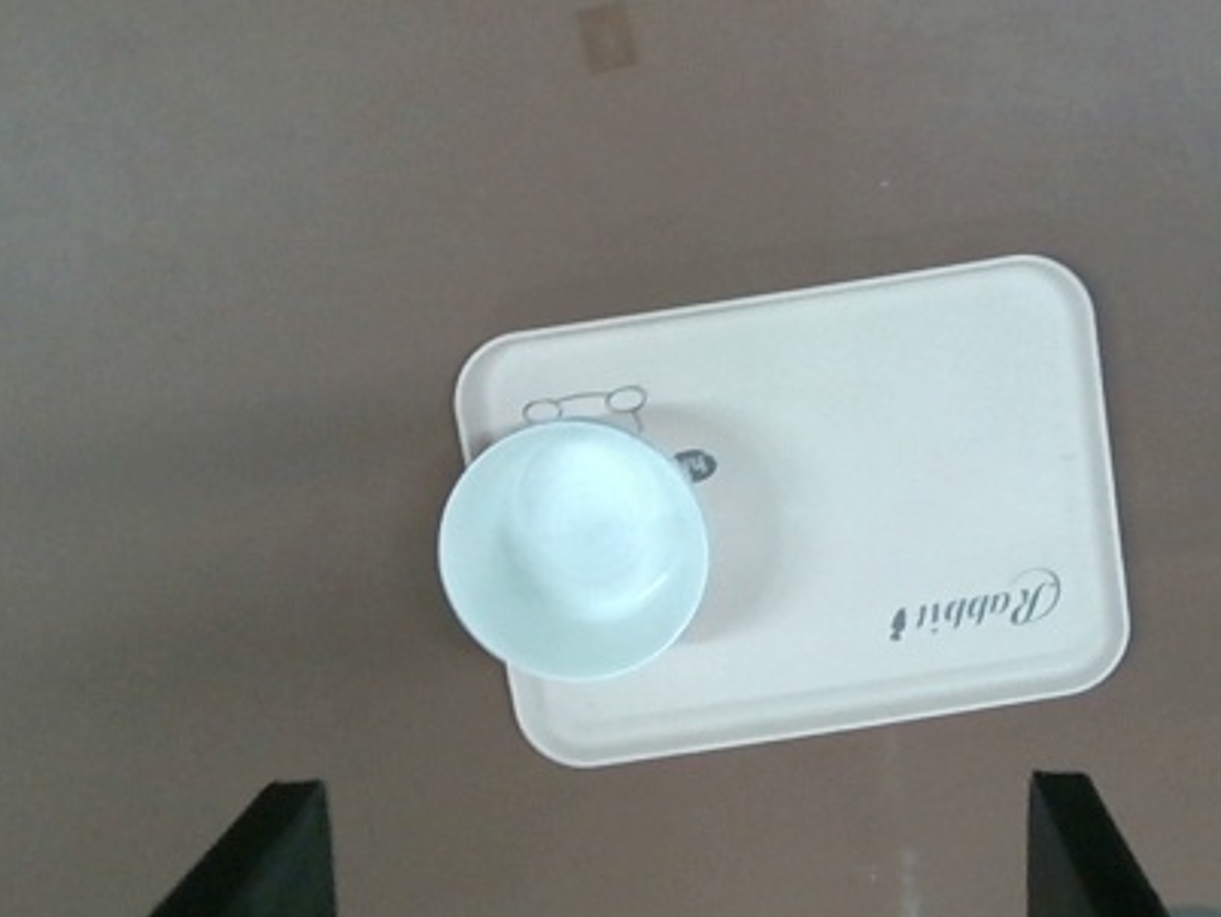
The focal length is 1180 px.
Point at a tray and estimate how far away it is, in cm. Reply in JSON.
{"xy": [894, 438], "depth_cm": 57.3}
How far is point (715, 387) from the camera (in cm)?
56.9
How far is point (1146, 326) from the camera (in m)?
0.568
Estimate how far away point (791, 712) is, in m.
0.591
